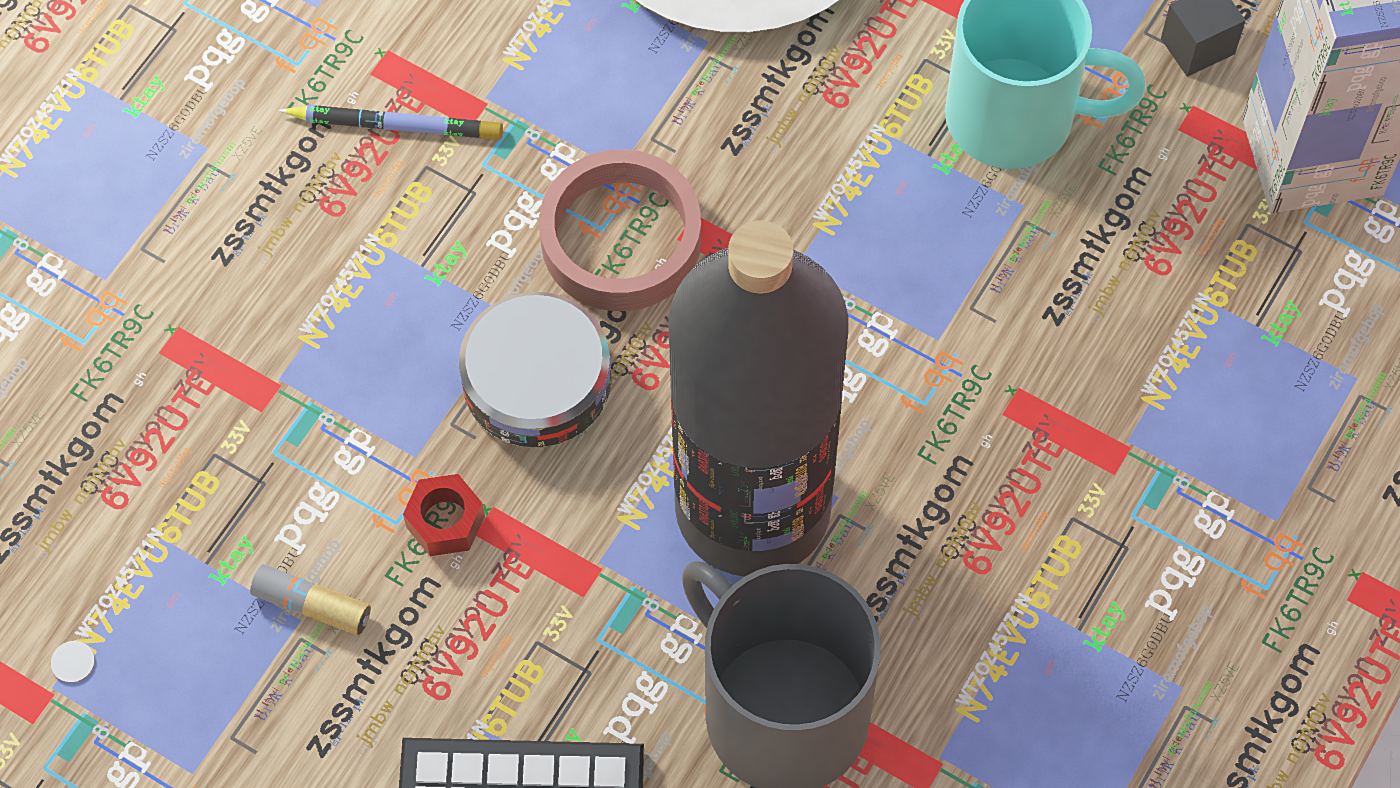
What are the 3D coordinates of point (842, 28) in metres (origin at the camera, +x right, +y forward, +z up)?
(0.086, 1.738, 0.222)

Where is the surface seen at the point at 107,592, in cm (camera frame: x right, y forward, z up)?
(-32.9, 159.0, -11.0)

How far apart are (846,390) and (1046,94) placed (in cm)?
20.2

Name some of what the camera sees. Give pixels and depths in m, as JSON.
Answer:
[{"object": "can", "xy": [535, 369], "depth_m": 1.607}, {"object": "battery", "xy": [310, 599], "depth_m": 1.569}]

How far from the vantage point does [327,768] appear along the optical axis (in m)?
1.548

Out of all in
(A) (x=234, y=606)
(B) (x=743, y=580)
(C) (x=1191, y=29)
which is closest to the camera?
(B) (x=743, y=580)

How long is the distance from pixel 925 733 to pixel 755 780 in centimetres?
9.8

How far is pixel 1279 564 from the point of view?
62.73 inches

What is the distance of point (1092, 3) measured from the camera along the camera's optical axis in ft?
5.725

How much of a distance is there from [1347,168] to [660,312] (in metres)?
0.404

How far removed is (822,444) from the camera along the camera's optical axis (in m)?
1.462

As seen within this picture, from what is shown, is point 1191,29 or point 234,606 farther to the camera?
point 1191,29

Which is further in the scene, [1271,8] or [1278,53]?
[1271,8]

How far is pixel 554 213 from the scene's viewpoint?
166.0 cm

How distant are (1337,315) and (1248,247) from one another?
0.065m

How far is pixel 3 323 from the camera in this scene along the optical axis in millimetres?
1659

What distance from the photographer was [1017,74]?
1720 millimetres

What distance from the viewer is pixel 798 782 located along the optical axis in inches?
59.90
